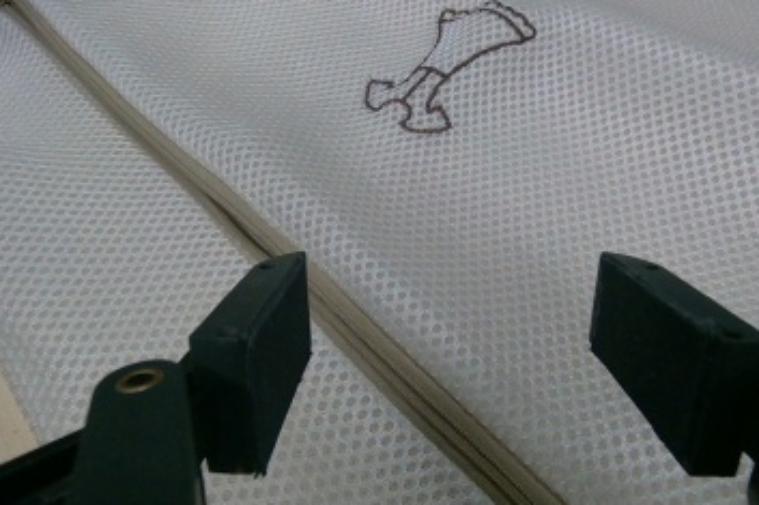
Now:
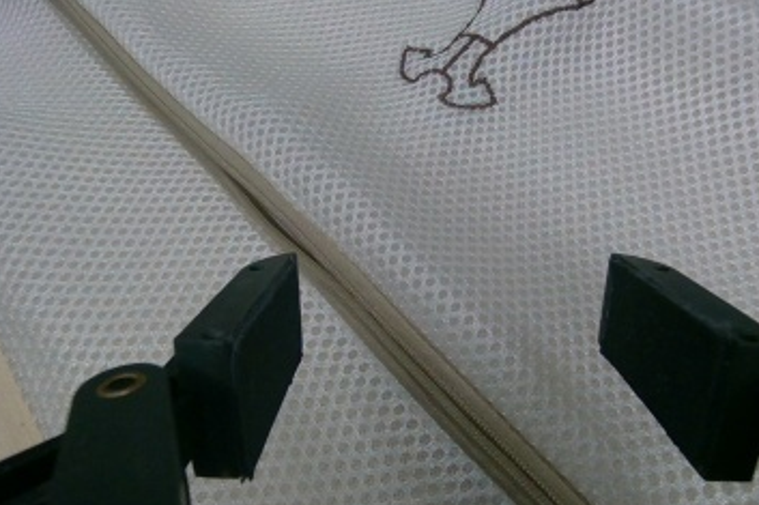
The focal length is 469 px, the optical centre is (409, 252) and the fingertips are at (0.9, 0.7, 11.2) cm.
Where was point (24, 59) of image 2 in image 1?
[18, 97]
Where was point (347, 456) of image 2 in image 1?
[330, 457]
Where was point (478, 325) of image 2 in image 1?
[445, 332]
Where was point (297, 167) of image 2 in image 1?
[271, 188]
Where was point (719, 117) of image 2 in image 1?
[646, 135]
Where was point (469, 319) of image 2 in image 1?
[438, 327]
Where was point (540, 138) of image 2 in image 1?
[491, 157]
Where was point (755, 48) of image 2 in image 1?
[673, 75]
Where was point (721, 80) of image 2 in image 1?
[646, 103]
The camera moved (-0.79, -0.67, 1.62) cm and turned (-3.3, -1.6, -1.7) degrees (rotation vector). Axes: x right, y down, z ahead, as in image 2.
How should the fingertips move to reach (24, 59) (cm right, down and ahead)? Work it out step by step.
Same point in image 1: (18, 97)
Lens distortion: small, but the parallax is too slight for a reliable depth
Depth ~ 19.8 cm
Right of the camera ~ -16.4 cm
Down from the camera ~ -8.3 cm
Offset = (right, down, depth) - fingertips = (-16.4, -8.3, 19.8) - (0.9, 0.7, 11.2) = (-17.3, -9.0, 8.6) cm
Would the fingertips close on that exact spot? no
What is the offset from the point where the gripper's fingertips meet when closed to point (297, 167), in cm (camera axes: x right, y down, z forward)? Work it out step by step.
Same point in image 1: (271, 188)
Lens distortion: small, but the parallax is too slight for a reliable depth
Depth ~ 15.8 cm
Right of the camera = (x - centre x) * depth / focal length = (297 - 409) * 15.8 / 469 = -3.8 cm
Down from the camera = (y - centre y) * depth / focal length = (167 - 252) * 15.8 / 469 = -2.9 cm
Offset = (right, down, depth) - fingertips = (-3.8, -2.9, 15.8) - (0.9, 0.7, 11.2) = (-4.7, -3.6, 4.6) cm
Would the fingertips close on that exact spot? no
